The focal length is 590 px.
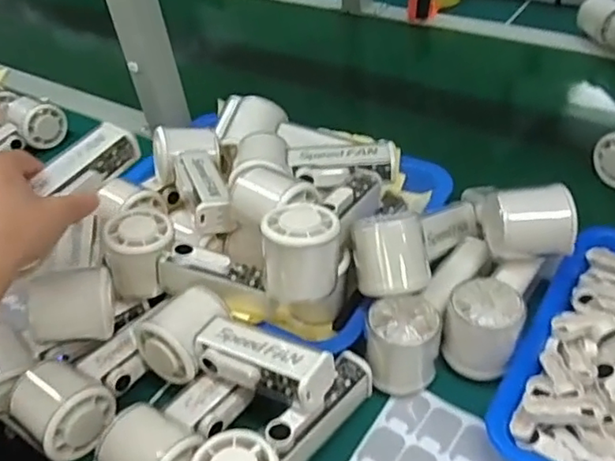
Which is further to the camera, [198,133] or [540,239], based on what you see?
[198,133]

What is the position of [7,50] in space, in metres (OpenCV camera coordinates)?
(-1.049, -0.631, 2.092)

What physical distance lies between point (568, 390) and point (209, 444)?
254mm

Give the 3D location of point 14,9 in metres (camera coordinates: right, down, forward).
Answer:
(-1.008, -0.762, 2.060)

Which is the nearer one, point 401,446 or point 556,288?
point 401,446

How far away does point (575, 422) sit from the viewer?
40.1 cm

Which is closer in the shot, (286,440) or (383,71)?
(286,440)

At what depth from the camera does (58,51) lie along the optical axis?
85.45 inches

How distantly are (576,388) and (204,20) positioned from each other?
130.9 centimetres

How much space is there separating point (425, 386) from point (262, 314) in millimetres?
140

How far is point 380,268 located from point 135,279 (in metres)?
0.208

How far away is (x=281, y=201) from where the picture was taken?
0.468 metres

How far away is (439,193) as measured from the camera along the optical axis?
59.5cm

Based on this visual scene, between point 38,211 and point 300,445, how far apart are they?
9.31 inches

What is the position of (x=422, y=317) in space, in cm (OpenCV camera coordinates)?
(8.8, 6.7, 45.4)

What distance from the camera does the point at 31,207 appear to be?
1.289 feet

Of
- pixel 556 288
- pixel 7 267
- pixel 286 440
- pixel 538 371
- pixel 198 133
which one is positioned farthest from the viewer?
pixel 198 133

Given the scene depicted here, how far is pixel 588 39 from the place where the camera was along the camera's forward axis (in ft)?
2.750

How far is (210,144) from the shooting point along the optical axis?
61.2 cm

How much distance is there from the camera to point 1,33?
2.069 m

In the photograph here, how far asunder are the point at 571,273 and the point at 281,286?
0.853ft

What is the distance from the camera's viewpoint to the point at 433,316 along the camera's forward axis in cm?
45.4

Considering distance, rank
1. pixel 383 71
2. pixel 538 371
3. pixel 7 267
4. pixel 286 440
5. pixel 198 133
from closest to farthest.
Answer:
pixel 7 267 → pixel 286 440 → pixel 538 371 → pixel 198 133 → pixel 383 71
